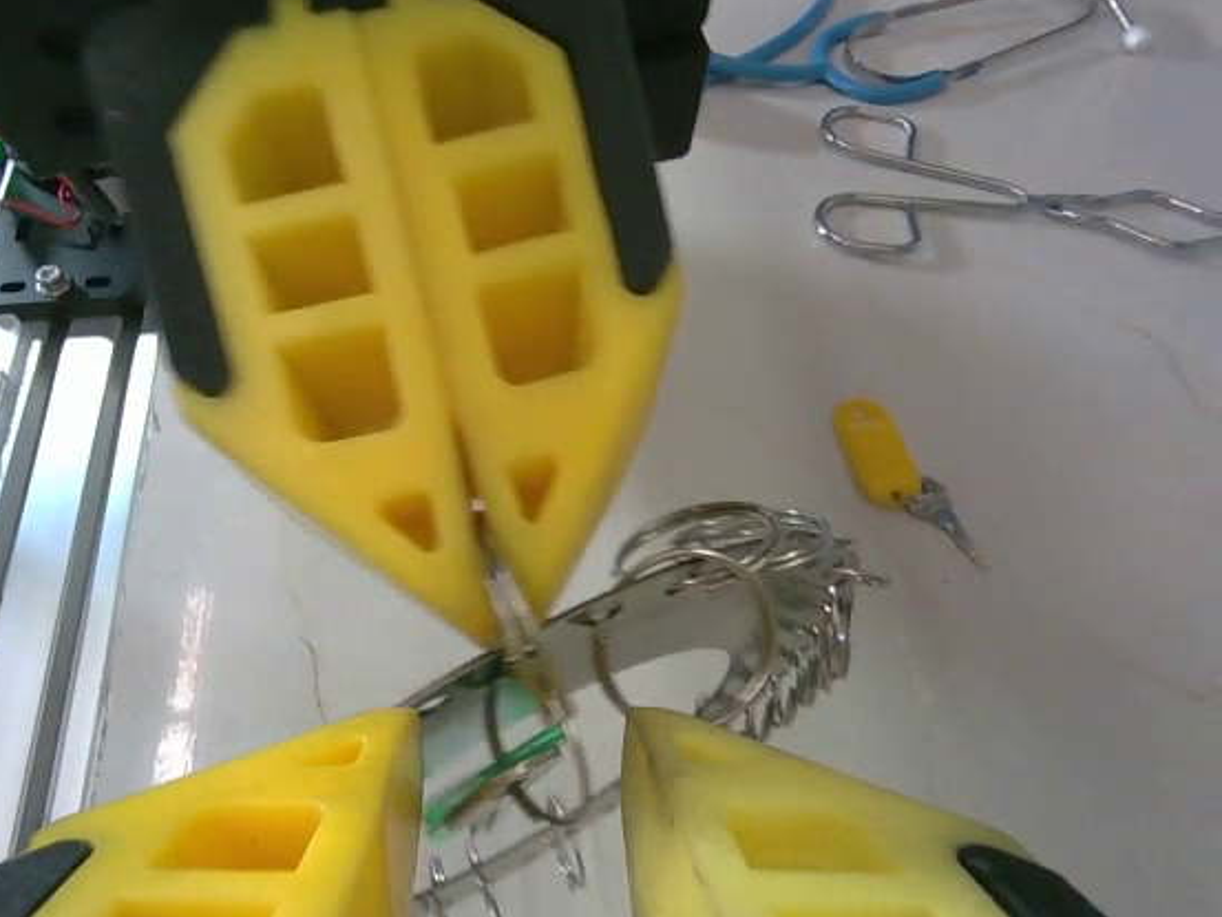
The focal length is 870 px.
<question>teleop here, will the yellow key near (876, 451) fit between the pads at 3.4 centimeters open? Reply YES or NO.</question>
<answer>YES</answer>
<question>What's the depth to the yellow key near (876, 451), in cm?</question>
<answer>approximately 31.9 centimeters</answer>
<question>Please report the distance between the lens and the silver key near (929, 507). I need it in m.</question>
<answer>approximately 0.310 meters</answer>
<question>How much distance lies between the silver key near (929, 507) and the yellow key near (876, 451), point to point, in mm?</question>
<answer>approximately 27 millimeters</answer>
